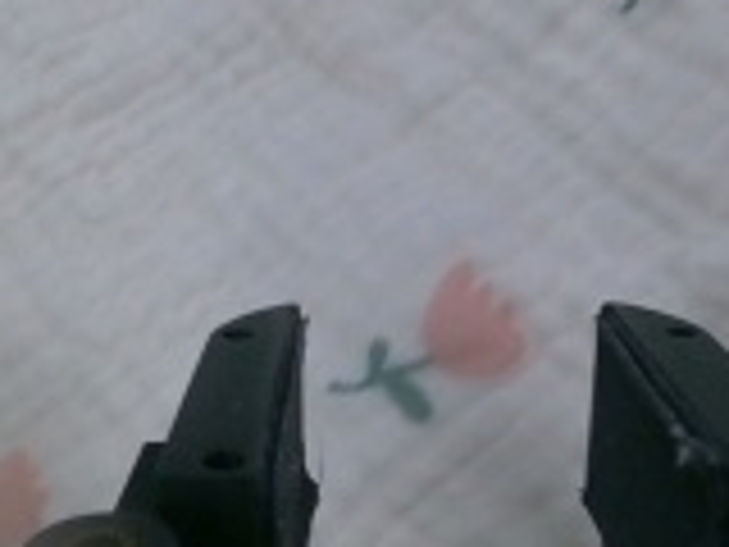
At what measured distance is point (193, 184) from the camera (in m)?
0.167

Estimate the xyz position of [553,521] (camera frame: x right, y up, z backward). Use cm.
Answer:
(2.5, -3.3, -12.9)

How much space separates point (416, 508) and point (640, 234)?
54 mm

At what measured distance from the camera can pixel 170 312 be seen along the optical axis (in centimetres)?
15.5

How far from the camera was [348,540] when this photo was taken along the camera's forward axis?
132 millimetres

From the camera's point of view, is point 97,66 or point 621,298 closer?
point 621,298

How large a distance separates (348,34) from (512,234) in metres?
0.052

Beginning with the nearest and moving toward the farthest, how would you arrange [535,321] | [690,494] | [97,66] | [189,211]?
[690,494], [535,321], [189,211], [97,66]

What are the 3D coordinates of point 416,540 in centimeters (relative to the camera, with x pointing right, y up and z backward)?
(0.7, -3.6, -13.0)

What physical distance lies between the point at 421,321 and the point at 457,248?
0.014 metres

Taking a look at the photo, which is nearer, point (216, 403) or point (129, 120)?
point (216, 403)

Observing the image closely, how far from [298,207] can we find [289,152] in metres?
0.011

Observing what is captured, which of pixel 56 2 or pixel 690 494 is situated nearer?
pixel 690 494

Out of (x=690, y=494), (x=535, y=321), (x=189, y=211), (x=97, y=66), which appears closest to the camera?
(x=690, y=494)

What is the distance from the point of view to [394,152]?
0.164 meters

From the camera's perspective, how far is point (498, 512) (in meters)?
0.131

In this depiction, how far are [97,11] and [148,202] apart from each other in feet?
0.159

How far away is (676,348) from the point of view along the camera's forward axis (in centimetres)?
9.0

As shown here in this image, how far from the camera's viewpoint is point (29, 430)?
14.8 cm

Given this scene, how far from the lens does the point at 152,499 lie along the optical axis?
73mm

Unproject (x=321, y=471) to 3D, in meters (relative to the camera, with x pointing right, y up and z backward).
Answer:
(-0.006, -0.028, -0.137)

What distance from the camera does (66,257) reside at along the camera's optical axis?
164 mm

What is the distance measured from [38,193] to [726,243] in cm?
11.3
